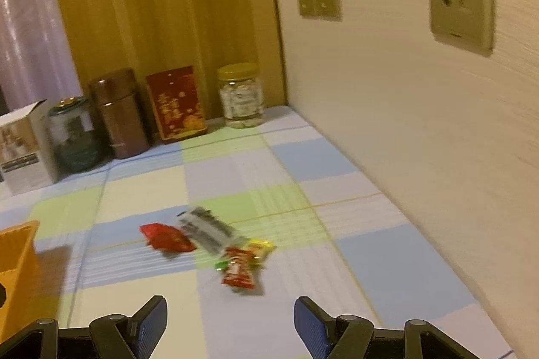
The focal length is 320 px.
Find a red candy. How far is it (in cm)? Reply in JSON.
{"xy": [163, 237], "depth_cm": 39.9}
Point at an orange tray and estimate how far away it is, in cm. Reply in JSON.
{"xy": [2, 257], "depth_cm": 43.0}
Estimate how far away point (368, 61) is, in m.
0.384
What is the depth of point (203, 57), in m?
0.688
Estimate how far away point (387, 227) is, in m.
0.388
